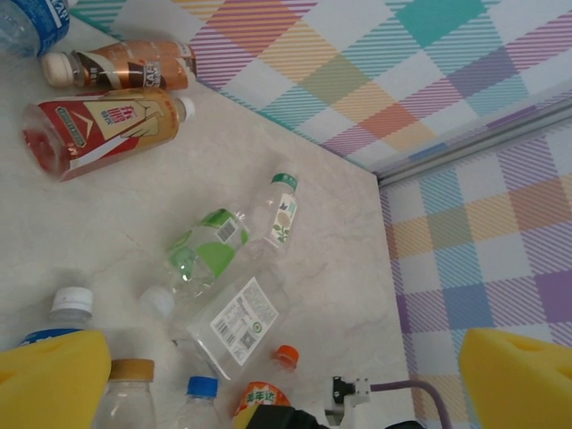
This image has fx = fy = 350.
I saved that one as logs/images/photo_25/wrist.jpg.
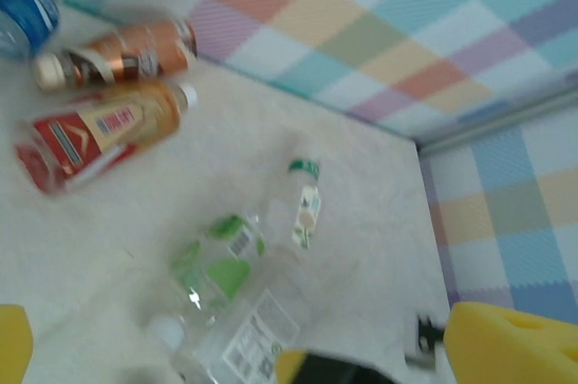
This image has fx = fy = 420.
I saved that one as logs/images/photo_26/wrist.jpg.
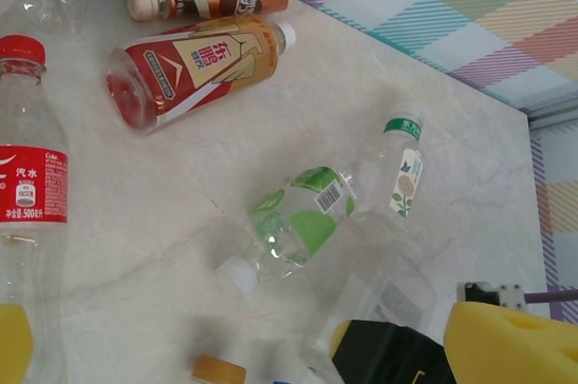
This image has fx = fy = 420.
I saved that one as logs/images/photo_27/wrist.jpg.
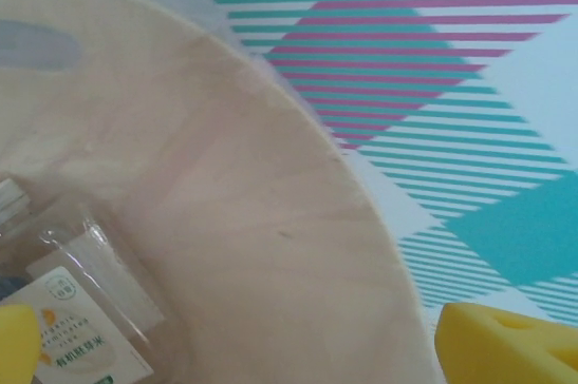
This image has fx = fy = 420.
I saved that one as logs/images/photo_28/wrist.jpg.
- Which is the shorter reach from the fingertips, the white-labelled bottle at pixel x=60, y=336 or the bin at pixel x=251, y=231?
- The bin sits closer.
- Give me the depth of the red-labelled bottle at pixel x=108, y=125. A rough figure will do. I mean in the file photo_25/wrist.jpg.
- The camera is 33 cm from the red-labelled bottle at pixel x=108, y=125.
